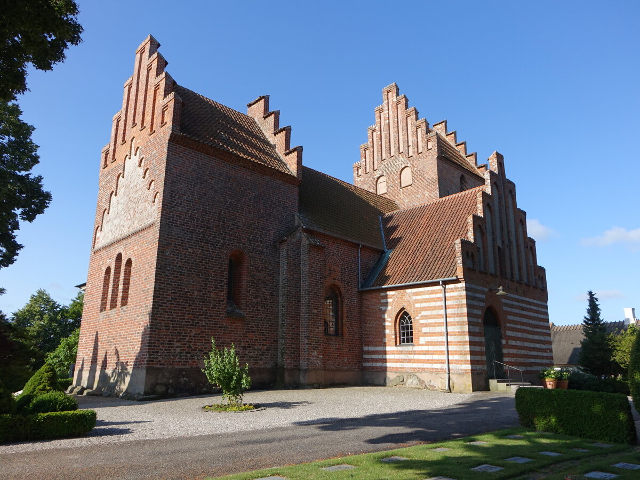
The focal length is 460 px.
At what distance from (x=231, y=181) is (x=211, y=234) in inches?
101

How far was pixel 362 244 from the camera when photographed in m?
22.9

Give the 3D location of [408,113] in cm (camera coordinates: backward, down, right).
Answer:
(-2973, -818, 576)

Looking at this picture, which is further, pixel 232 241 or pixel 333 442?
pixel 232 241

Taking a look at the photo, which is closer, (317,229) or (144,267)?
(144,267)

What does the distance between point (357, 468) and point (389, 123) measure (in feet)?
89.9

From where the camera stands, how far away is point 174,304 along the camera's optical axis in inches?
641

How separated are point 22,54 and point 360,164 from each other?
24839mm

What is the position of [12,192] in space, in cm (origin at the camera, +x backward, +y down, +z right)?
(-2086, -215, -1398)

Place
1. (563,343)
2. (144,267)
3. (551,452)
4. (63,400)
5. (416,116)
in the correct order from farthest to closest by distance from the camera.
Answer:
1. (563,343)
2. (416,116)
3. (144,267)
4. (63,400)
5. (551,452)

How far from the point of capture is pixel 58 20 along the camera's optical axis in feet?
31.4

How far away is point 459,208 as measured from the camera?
22734 millimetres

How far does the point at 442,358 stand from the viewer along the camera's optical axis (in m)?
18.8

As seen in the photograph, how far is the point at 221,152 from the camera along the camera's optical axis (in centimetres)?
1880

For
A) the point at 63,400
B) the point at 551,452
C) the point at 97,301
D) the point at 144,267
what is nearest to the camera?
the point at 551,452

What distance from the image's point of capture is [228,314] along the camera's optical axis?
17.7 meters

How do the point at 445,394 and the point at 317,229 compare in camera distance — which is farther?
the point at 317,229

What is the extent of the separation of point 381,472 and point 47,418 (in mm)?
6628

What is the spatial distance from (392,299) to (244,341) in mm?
7082

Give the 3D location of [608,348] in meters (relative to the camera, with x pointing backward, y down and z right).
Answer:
(-31.11, 7.36, 19.55)

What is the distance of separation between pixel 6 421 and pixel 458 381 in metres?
15.1

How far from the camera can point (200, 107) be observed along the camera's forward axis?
20734 mm

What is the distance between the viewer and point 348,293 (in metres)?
21.7
